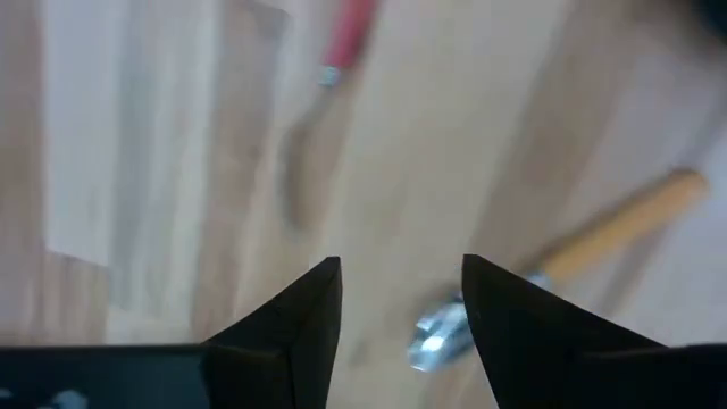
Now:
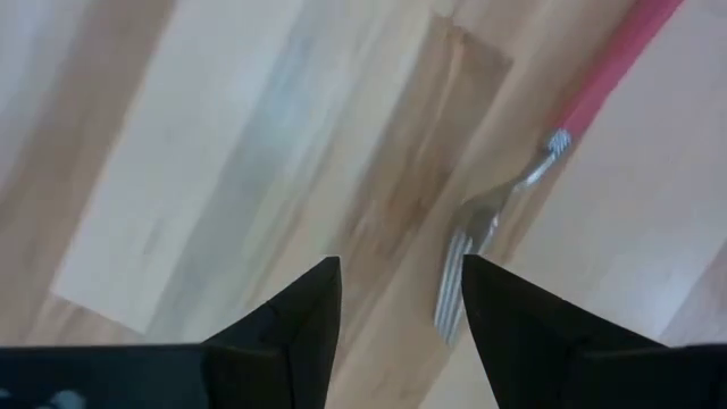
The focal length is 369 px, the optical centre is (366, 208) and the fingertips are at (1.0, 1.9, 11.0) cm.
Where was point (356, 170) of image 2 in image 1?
[203, 129]
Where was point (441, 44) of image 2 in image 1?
[233, 15]
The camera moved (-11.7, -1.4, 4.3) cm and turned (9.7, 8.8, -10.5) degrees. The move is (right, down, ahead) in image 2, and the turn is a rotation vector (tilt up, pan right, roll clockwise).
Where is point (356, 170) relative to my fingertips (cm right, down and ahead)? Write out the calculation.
Match in image 1: (203, 129)
Lens distortion: small
Without the rotation = (203, 129) rotated by (-9.7, -8.8, 10.5) degrees = (149, 154)
Parallax in x = 149 - 356 = -207 px
Pixels from centre = 149 - 366 = -217 px
Depth = (focal length * move right - pixels from centre * move ahead) / parallax = (369 * (-11.7) - (-217) * 4.3) / (-207) = (-4317.3 - (-933.1)) / (-207) = -3384.2 / (-207) = 16.3 cm
Right of the camera = (x - centre x) * depth / focal length = (356 - 366) * 16.3 / 369 = -0.4 cm
Down from the camera = (y - centre y) * depth / focal length = (170 - 208) * 16.3 / 369 = -1.7 cm
From the fingertips = (right, down, depth) - fingertips = (-0.4, -1.7, 16.3) - (1.0, 1.9, 11.0) = (-1.4, -3.6, 5.3) cm
Between the fingers? no
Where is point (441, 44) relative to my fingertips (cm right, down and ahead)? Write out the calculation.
Match in image 1: (233, 15)
Lens distortion: small
Without the rotation = (233, 15) rotated by (-9.7, -8.8, 10.5) degrees = (211, 55)
Parallax in x = 211 - 441 = -230 px
Pixels from centre = 211 - 366 = -155 px
Depth = (focal length * move right - pixels from centre * move ahead) / parallax = (369 * (-11.7) - (-155) * 4.3) / (-230) = (-4317.3 - (-666.5)) / (-230) = -3650.8 / (-230) = 15.9 cm
Right of the camera = (x - centre x) * depth / focal length = (441 - 366) * 15.9 / 369 = 3.2 cm
Down from the camera = (y - centre y) * depth / focal length = (44 - 208) * 15.9 / 369 = -7.1 cm
From the fingertips = (right, down, depth) - fingertips = (3.2, -7.1, 15.9) - (1.0, 1.9, 11.0) = (2.2, -9.0, 4.9) cm
Between the fingers? no
